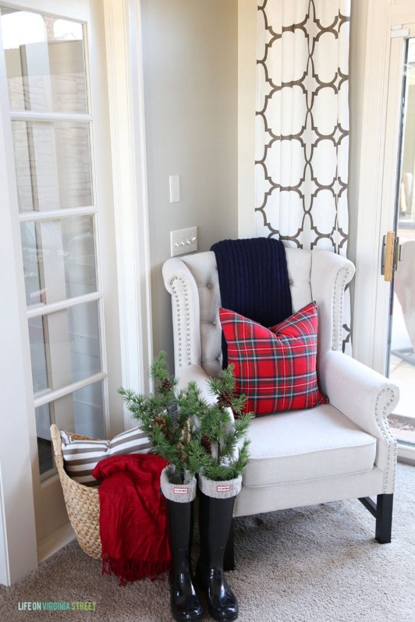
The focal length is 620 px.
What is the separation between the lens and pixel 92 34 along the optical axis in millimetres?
2234

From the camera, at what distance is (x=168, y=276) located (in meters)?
2.46

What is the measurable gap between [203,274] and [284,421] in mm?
698

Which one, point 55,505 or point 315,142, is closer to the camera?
point 55,505

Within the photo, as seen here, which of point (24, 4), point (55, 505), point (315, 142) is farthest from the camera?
point (315, 142)

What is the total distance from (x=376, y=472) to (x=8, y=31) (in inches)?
75.5

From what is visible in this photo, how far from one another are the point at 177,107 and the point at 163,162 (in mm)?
248

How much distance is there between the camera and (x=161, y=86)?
8.14 feet

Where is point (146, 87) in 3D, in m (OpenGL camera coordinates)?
(-0.23, 0.86, -2.40)

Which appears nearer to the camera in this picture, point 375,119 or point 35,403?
point 35,403

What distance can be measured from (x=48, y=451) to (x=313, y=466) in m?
0.97

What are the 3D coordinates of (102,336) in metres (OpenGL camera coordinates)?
(-0.42, -0.10, -2.48)

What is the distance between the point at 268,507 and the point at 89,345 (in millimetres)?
911

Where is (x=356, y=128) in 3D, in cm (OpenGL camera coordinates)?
(66, 81, -275)

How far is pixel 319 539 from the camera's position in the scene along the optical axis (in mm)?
2365

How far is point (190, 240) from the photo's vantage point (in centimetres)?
276

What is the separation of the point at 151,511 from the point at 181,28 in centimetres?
189

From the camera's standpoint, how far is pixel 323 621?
1.94 m

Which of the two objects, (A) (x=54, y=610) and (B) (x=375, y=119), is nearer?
(A) (x=54, y=610)

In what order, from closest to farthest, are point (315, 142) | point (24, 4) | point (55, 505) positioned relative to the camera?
point (24, 4), point (55, 505), point (315, 142)

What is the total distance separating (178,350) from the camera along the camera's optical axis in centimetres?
253

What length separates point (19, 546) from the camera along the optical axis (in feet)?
6.87

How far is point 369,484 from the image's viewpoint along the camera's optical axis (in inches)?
88.3
